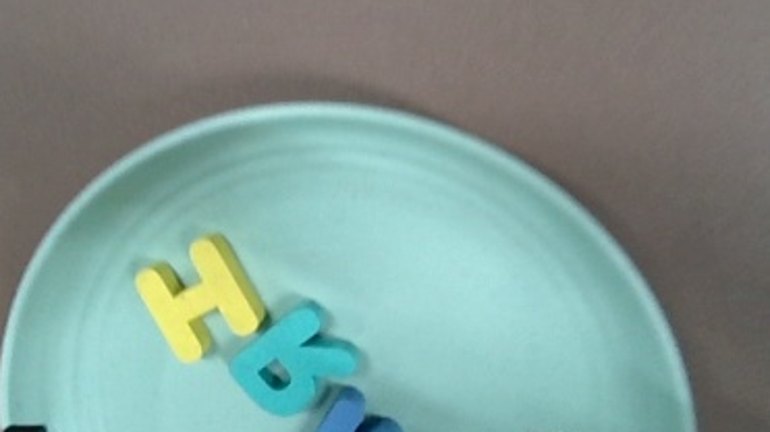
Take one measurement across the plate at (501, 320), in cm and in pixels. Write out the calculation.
True size ~ 19.2 cm
Opposite edges: (1, 381), (685, 381)
Size in the image = 685 - 1 = 684 px
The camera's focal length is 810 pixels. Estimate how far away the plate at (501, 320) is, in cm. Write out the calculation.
Distance from the camera = focal length * true size / size in the image = 810 * 19.2 / 684 = 22.7 cm
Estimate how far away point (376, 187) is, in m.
0.230
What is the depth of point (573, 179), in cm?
22.7
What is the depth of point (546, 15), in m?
0.219
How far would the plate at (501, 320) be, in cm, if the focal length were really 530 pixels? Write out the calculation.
Distance from the camera = focal length * true size / size in the image = 530 * 19.2 / 684 = 14.9 cm
